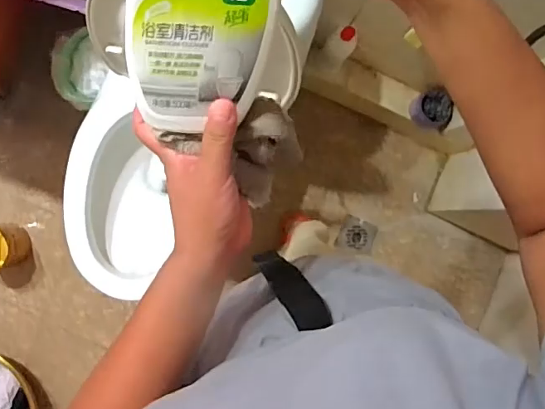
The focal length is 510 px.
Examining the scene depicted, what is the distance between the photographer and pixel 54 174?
1.40 meters

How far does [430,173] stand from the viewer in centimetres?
142.2

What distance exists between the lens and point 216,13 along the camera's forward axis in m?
0.30

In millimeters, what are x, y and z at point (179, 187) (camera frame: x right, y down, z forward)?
(-68, -12, 367)

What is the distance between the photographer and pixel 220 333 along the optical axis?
439 mm

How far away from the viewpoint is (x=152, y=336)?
1.179ft

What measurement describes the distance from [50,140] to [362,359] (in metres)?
1.36

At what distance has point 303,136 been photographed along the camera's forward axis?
1.37 metres

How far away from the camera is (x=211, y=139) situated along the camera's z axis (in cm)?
34.4

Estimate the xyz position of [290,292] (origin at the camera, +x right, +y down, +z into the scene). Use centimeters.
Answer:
(1.6, 7.6, 43.3)

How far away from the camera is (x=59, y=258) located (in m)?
1.36

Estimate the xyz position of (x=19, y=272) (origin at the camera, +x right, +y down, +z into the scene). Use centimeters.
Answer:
(-75.7, 20.2, 138.0)

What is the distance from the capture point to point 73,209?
38.95 inches
